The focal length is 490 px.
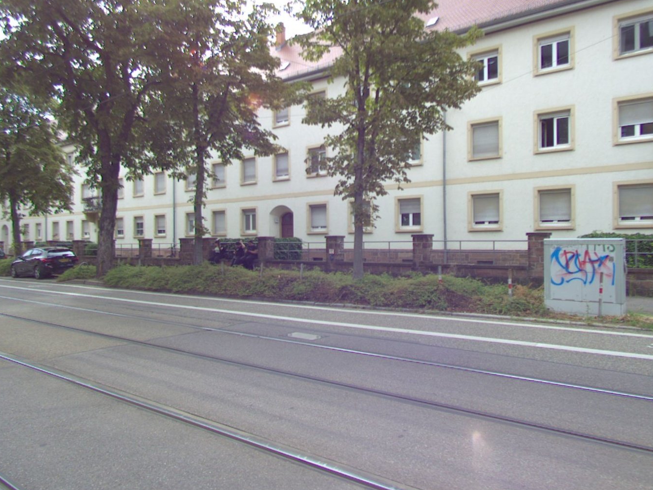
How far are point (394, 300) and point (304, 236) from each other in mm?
15800

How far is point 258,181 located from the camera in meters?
28.8

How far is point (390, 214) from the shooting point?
2341cm

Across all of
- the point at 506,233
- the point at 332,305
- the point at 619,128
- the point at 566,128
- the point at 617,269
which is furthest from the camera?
the point at 566,128

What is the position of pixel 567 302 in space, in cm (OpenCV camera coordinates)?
(485, 113, 987)

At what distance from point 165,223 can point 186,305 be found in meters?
23.2

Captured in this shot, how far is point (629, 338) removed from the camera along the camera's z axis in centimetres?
760

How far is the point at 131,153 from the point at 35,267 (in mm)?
6815

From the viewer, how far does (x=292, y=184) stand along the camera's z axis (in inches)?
1070

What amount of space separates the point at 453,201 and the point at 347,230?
5855mm

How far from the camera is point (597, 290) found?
954 centimetres

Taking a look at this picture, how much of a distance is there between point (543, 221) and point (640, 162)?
381cm

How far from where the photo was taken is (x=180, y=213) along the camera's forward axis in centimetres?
3327

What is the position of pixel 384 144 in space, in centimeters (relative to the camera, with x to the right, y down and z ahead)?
(143, -241, 1198)

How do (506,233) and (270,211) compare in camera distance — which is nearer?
(506,233)

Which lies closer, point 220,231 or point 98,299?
point 98,299

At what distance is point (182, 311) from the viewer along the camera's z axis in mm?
10998

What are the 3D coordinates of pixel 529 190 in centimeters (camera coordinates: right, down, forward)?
(815, -214, 1963)

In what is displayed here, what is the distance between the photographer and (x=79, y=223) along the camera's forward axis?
137 feet

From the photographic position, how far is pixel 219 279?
1501cm

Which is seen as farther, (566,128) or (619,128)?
(566,128)

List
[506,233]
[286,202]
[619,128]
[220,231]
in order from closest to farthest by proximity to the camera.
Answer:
[619,128] → [506,233] → [286,202] → [220,231]

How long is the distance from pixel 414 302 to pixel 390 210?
42.0 ft
